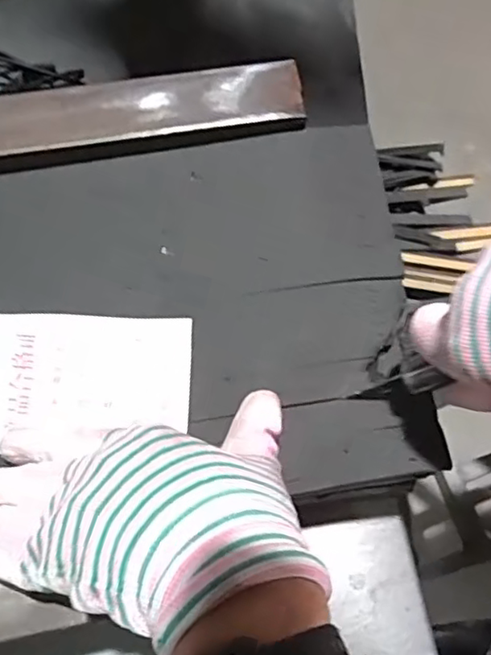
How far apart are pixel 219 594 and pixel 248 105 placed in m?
0.283

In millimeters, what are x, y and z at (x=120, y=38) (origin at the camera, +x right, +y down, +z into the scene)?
(-236, -532, 1282)

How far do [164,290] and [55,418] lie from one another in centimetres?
9.0

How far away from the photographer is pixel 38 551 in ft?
0.804

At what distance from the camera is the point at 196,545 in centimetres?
20.9

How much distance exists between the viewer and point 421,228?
1342mm

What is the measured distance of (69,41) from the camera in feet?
4.440

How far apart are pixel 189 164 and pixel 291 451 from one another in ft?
0.576

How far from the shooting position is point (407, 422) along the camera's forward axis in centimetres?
32.2

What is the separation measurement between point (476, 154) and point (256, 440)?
4.315 feet

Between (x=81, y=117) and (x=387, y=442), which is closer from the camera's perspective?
(x=387, y=442)

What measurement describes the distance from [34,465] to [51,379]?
5.3 cm

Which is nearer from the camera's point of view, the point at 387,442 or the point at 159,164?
the point at 387,442

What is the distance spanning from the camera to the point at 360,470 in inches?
12.23

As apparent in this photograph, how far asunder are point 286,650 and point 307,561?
3.2 cm

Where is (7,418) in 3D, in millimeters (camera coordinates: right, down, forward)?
(-123, 49, 318)

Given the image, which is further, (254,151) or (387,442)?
(254,151)

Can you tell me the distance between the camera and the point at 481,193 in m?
1.401

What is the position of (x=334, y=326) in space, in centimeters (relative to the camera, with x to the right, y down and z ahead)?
(4.9, 0.2, 34.3)

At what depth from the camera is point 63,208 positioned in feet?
1.213

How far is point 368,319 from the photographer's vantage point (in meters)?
0.344
